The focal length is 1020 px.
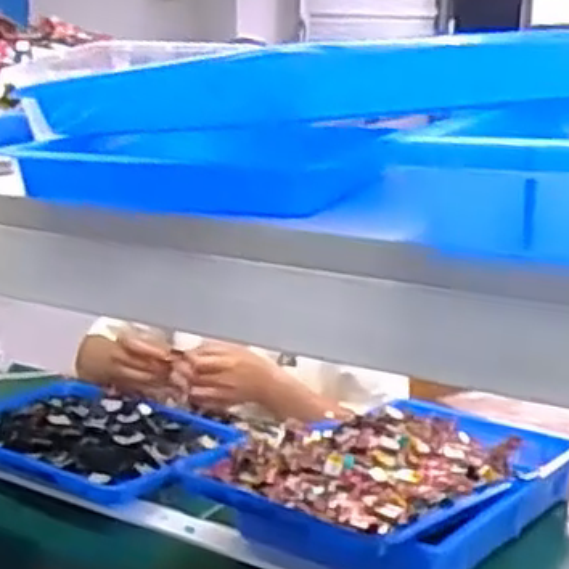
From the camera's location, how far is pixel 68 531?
101.1 centimetres

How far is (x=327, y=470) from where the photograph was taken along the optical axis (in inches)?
36.88

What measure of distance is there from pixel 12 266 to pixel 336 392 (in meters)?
0.798

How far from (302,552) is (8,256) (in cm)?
48.5

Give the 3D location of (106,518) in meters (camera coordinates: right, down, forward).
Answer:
(-0.181, 0.239, 1.019)

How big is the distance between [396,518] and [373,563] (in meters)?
0.044

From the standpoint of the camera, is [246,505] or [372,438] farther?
[372,438]

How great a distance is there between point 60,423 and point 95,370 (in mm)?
364

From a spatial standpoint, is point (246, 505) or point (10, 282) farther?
point (246, 505)

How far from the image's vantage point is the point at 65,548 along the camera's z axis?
1.003 metres

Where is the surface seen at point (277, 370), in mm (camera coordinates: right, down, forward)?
(-10, 106, 1256)

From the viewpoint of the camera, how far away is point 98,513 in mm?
1021

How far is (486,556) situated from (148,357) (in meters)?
0.480

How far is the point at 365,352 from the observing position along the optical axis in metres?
0.445

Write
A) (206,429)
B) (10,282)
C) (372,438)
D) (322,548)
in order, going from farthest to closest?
(206,429) > (372,438) > (322,548) > (10,282)

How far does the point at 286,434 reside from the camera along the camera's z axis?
1.011 metres

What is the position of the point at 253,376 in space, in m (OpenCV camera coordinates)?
(-0.039, 0.113, 1.234)

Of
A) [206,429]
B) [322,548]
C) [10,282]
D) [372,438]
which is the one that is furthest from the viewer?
[206,429]

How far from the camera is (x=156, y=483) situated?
1051mm

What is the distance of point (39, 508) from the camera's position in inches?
41.09

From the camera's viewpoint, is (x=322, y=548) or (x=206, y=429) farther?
(x=206, y=429)

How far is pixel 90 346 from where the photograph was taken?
1524mm

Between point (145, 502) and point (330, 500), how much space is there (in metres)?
0.242
